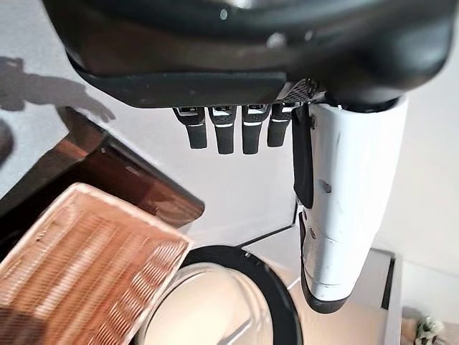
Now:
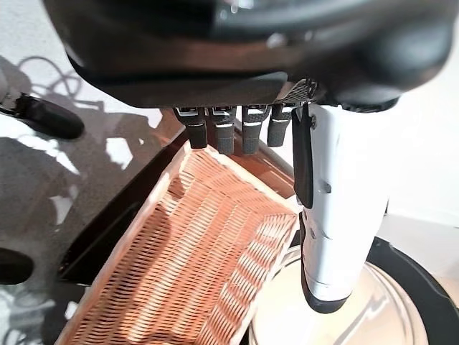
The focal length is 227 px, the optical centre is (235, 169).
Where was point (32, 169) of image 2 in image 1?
out of view
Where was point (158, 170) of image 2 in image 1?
[51, 197]
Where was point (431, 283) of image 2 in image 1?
[285, 298]
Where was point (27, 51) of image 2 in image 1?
out of view
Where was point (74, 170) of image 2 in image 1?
out of view
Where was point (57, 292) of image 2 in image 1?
out of view
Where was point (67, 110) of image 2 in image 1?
out of view
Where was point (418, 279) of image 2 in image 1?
[277, 294]
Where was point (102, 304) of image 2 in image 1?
out of view
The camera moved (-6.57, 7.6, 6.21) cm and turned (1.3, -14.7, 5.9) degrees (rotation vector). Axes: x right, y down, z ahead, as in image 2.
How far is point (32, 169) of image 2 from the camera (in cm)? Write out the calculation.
In image 1: out of view, so can't triangulate
Depth by eye ≈ 47.8 cm
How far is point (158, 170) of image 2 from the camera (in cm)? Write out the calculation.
In image 1: (51, 197)
Lens distortion: small
Without the rotation = (51, 197) rotated by (-1.3, 14.7, -5.9) degrees = (135, 211)
Parallax in y = 211 − 170 = 41 px
Pixels from centre = 211 − 169 = 42 px
Depth = (focal length × move down − pixels from centre × move ahead) / parallax = (227 × 7.6 − 42 × 6.21) / 41 = (1725.2 − 260.82) / 41 = 1464.38 / 41 = 35.7 cm
